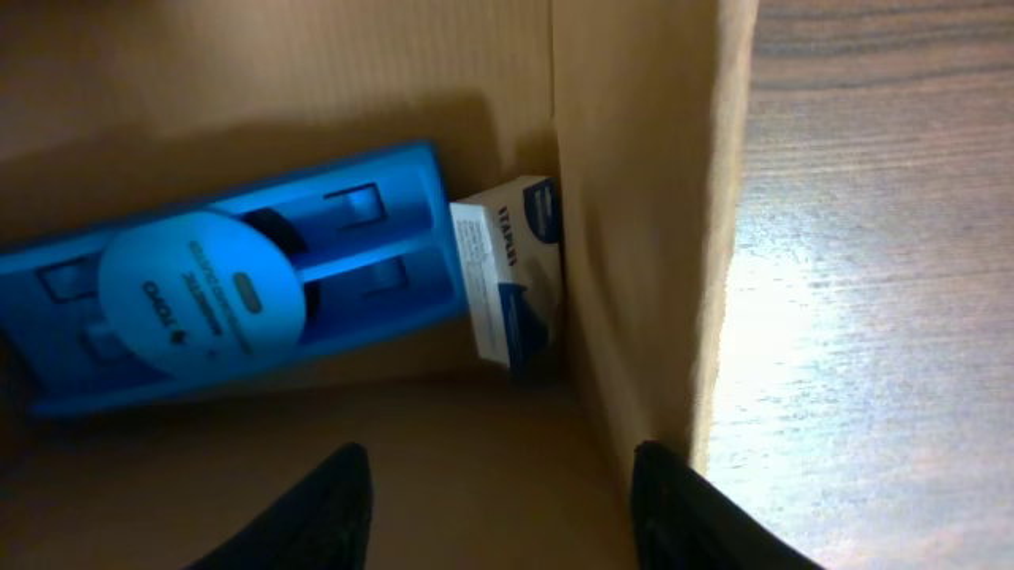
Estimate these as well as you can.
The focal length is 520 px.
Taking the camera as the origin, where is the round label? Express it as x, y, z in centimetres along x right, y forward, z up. (-7.9, 14.2, 0.0)
